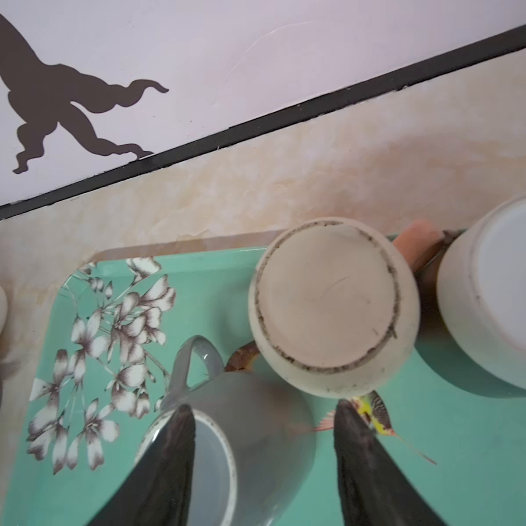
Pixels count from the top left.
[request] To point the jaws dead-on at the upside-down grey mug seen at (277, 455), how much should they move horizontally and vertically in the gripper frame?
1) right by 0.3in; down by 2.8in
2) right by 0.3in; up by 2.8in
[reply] 1
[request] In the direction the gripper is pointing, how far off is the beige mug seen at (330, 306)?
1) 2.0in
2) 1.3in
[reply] 1
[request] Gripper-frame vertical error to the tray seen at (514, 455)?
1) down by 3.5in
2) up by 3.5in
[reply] 1
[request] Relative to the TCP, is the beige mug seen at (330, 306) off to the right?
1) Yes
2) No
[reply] 1
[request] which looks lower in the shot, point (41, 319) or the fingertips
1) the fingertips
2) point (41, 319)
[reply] 1
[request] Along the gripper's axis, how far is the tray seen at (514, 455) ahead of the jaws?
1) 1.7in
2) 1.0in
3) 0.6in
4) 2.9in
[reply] 1
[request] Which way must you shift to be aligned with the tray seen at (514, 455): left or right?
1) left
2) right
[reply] 2
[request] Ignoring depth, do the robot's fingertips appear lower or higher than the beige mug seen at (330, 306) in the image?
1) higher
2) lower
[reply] 2
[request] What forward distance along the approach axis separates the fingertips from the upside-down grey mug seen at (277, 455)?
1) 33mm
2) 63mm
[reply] 1
